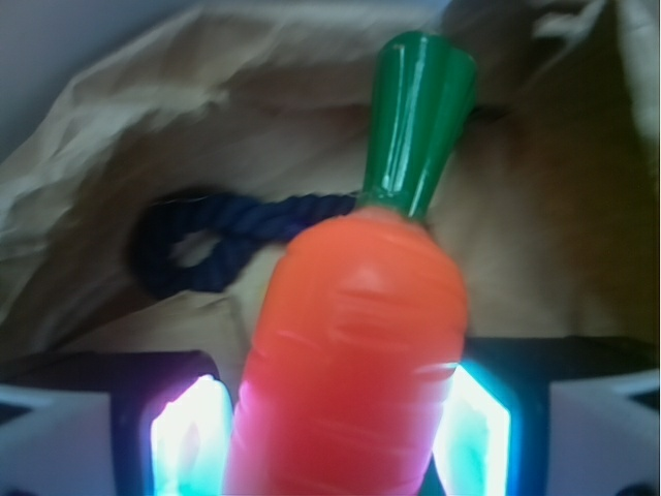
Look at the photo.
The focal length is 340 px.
Query: Looking at this photo, what's the depth of the spot at column 200, row 311? (Unit: centimetres)
Result: 16.5
Query: Looking at this photo, what's the depth of the spot at column 154, row 59? (Unit: centimetres)
Result: 7.9
Query: Looking at this photo, what's the depth of the spot at column 516, row 175? (Unit: centimetres)
Result: 17.1
Query: Looking at this photo, what's the depth of the spot at column 553, row 252? (Unit: centimetres)
Result: 17.5
Query: Looking at this photo, what's the depth of the spot at column 43, row 221? (Unit: centimetres)
Result: 7.5
Query: Looking at this photo, what's the depth of the spot at column 102, row 244? (Unit: centimetres)
Result: 14.1
Query: How far is the spot at column 200, row 311 away from the spot at column 26, row 250? (Unit: centimetres)
Result: 9.5
